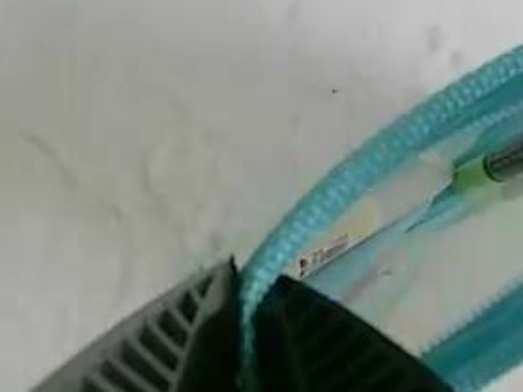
Query: Give me the range from the camera to the spot at (428,30).
1: 19 centimeters 2: 32 centimeters 3: 11 centimeters 4: 6 centimeters
Result: 2
Query: So how far away from us is the spot at (225,58) in this picture?
1: 33 centimeters 2: 116 centimeters 3: 62 centimeters 4: 17 centimeters
Result: 1
Query: What's the z-distance of the spot at (288,5) from the camera?
1: 17 centimeters 2: 33 centimeters
Result: 2
Query: How far away from the viewer does the spot at (183,199) sit?
1: 51 centimeters 2: 20 centimeters 3: 32 centimeters
Result: 3
Query: what is distance of the spot at (172,1) to the camera
1: 72 centimeters 2: 156 centimeters 3: 15 centimeters 4: 33 centimeters
Result: 4
Query: How far away does the spot at (210,144) sit from the point where this was shot?
1: 32 centimeters 2: 15 centimeters 3: 7 centimeters 4: 3 centimeters
Result: 1
